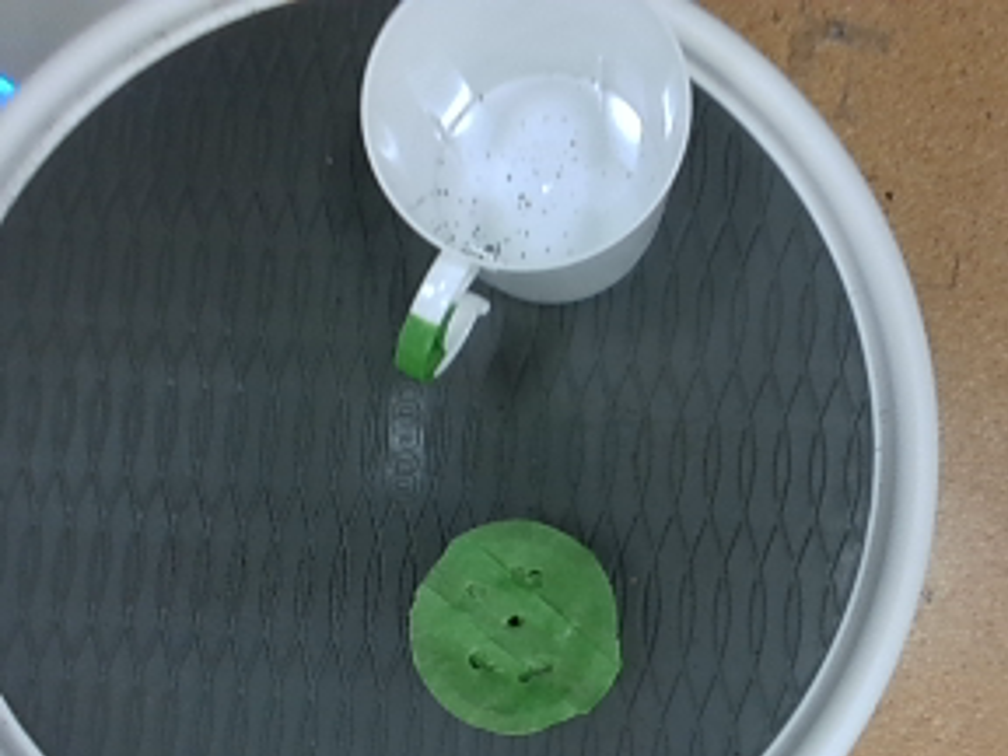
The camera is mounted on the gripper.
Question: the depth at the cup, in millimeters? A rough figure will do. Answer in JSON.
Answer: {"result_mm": 304}

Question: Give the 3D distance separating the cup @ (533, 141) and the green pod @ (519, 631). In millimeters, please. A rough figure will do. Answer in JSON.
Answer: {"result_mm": 136}

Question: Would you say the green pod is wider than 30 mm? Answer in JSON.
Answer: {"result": true}

